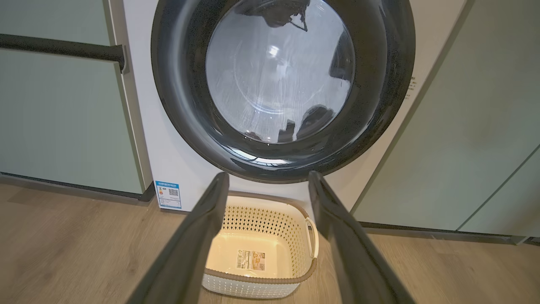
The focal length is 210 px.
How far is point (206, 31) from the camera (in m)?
0.375
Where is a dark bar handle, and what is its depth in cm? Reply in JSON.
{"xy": [63, 48], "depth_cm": 39.4}
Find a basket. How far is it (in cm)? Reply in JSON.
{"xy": [261, 253], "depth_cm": 61.4}
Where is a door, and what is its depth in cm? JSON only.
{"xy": [379, 105], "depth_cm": 40.4}
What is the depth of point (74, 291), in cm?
47.0
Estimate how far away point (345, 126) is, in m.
0.443
